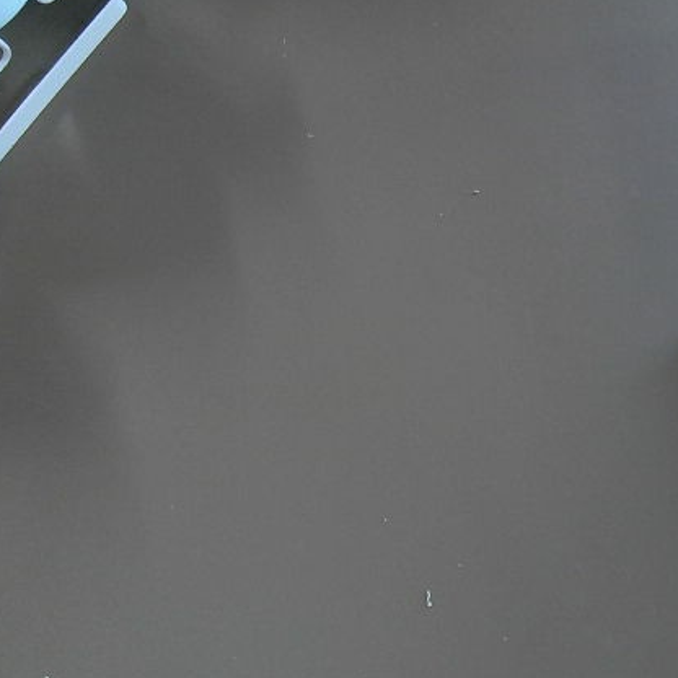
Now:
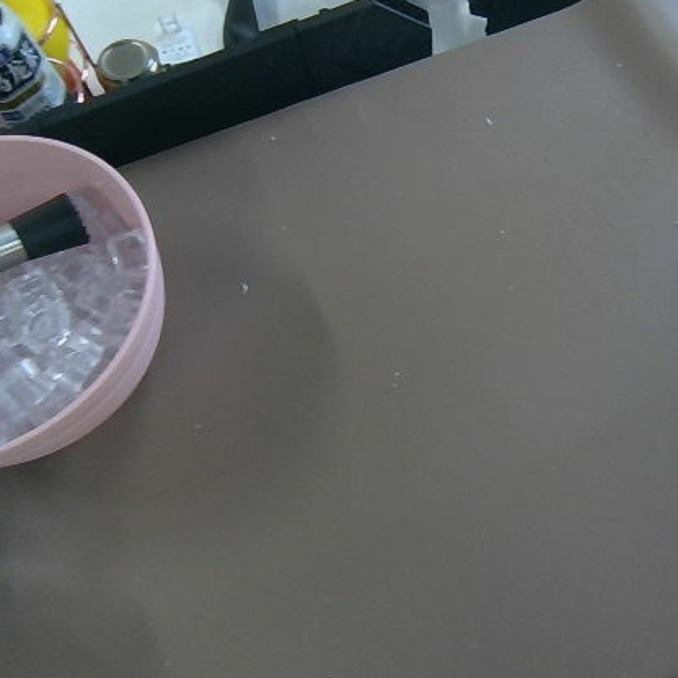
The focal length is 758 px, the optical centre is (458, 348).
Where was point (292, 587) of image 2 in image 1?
[449, 88]
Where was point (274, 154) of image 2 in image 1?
out of view
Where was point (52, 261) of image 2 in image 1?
out of view
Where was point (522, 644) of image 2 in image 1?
out of view
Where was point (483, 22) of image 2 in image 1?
out of view
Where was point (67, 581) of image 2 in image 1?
[202, 22]
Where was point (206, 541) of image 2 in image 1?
[360, 17]
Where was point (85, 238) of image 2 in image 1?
out of view
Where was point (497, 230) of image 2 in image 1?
out of view
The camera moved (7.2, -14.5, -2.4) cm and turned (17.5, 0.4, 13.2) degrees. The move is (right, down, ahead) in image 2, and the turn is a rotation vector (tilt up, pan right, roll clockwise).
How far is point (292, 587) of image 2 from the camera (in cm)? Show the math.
Same point in image 1: (449, 88)
Lens distortion: small
With the camera's turn undone = (449, 88) rotated by (-17.5, -0.4, -13.2) degrees = (414, 336)
Disparity in y = 336 − 587 = -251 px
Pixels from centre = 336 − 348 = -12 px
Depth = (focal length × move down − pixels from centre × move ahead) / disparity = (758 × (-14.5) − (-12) × (-2.4)) / (-251) = (-10991 − 28.8) / (-251) = -11019.8 / (-251) = 43.9 cm
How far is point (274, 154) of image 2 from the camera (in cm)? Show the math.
Same point in image 1: out of view, so can't triangulate
Depth by eye ≈ 55.6 cm
